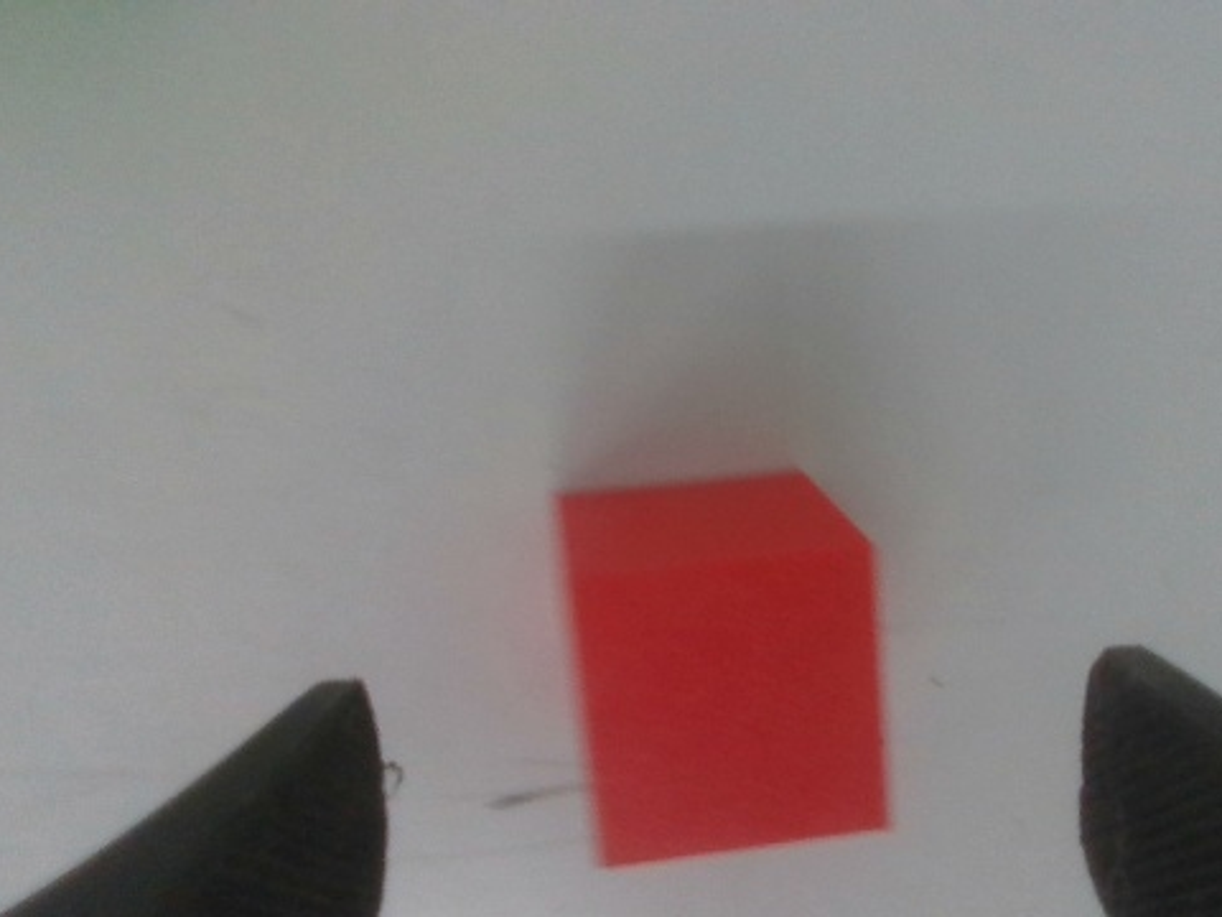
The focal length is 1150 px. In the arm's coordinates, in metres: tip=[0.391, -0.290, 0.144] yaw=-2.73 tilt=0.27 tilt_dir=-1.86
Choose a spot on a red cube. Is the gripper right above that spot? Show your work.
Red cube: at (721, 564)
Spot straight below the gripper: (684, 604)
Offset right in the image ≈ 0.006 m
Offset up in the image ≈ 0.005 m
Image right, in the arm's axes = (cos(yaw), sin(yaw)) = (cos(-2.73), sin(-2.73)) = (-0.916, -0.400)
Image up, in the arm's axes = (-sin(yaw), cos(yaw)) = (0.400, -0.916)
Move = offset right · image right + offset up · image up = 0.006 · (-0.916, -0.400) + 0.005 · (0.400, -0.916) = (-0.003, -0.007) m
Goal = tip + move = (0.391, -0.290) + (-0.003, -0.007) = (0.388, -0.297) m
Length of the move = √((-0.003)² + (-0.007)²) = 0.008 m
Lined up (within 0.02 m)? 0.008 < 0.02, so yes
